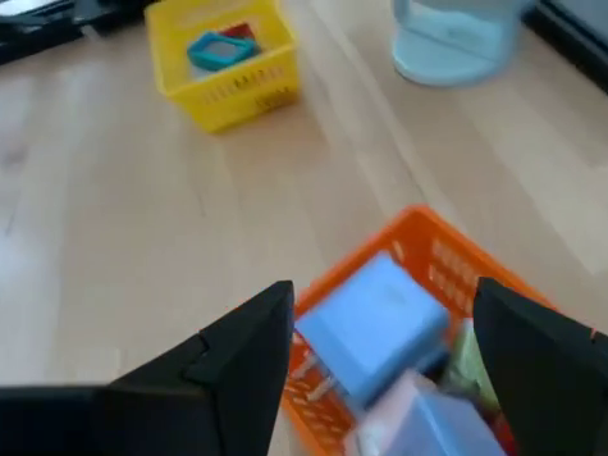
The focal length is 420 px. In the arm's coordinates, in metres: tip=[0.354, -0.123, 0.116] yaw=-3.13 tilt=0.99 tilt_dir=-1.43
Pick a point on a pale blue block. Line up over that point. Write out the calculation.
Pale blue block: at (371, 322)
Where the gripper would land: (409, 378)
Offset right in the picture ≈ -0.014 m
Offset up in the picture ≈ 0.022 m
Picture right, in the arm's axes = (cos(yaw), sin(yaw)) = (cos(-3.13), sin(-3.13)) = (-1.000, -0.012)
Picture up, in the arm's axes = (-sin(yaw), cos(yaw)) = (0.012, -1.000)
Move = offset right · picture right + offset up · picture up = -0.014 · (-1.000, -0.012) + 0.022 · (0.012, -1.000) = (0.014, -0.022) m
Target = tip + move = (0.354, -0.123) + (0.014, -0.022) = (0.368, -0.145) m
Distance to move = √(0.014² + (-0.022)²) = 0.026 m
Lined up already (within 0.02 m)? 0.026 ≥ 0.02, so no
